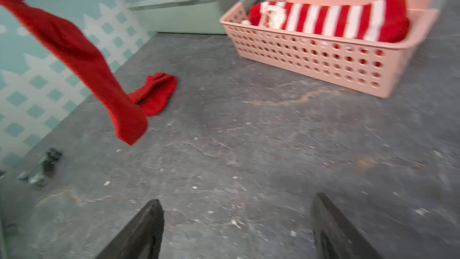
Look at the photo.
[request] Approach-axis distance from fingertips to the striped Santa sock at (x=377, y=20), please.
(A) 52.5 centimetres
(B) 35.8 centimetres
(C) 24.4 centimetres
(D) 77.1 centimetres
[reply] C
[request] On which side, left or right, of the fingers is the striped Santa sock?
(A) left
(B) right
[reply] B
[request] In the gripper frame, what's the up/down move from the current aim to the striped Santa sock?
(A) 5.4 centimetres up
(B) 5.4 centimetres down
[reply] A
